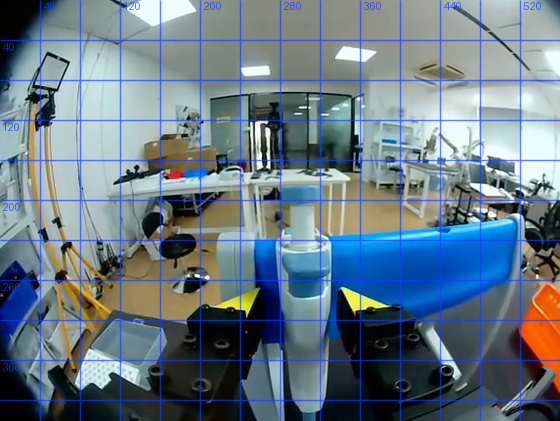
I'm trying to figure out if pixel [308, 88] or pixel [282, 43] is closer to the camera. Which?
pixel [282, 43]
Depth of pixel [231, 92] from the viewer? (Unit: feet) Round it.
16
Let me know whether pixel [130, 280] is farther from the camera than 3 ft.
yes
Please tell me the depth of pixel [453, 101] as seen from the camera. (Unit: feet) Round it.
11
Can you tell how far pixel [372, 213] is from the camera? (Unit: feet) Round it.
9
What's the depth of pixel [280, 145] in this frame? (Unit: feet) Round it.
10
